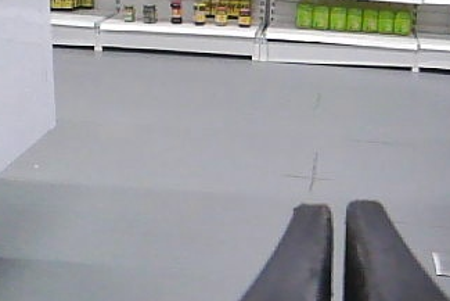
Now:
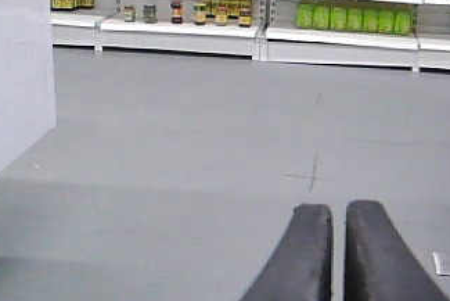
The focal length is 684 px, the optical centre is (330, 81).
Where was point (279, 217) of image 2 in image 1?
[278, 217]
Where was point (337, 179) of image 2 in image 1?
[336, 179]
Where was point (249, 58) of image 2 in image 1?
[249, 59]
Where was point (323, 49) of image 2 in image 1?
[322, 49]
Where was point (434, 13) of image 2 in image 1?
[433, 13]
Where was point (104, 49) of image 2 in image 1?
[104, 49]
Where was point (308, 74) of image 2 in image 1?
[307, 74]
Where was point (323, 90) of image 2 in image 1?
[323, 90]
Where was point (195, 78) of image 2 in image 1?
[195, 78]
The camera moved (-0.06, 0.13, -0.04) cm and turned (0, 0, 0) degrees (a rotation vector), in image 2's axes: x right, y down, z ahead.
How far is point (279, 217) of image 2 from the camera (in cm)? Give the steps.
In image 1: (278, 217)
Lens distortion: small
Without the rotation = (278, 217) rotated by (0, 0, 0) degrees = (278, 217)
Shift in x = 278 − 279 = -1 px, too small to triangulate
Depth by eye ≈ 217.5 cm
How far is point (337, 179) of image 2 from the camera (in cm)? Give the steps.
In image 1: (336, 179)
Lens distortion: small
Without the rotation = (336, 179) rotated by (0, 0, 0) degrees = (336, 179)
Shift in x = 336 − 337 = -1 px, too small to triangulate
Depth by eye ≈ 247.9 cm
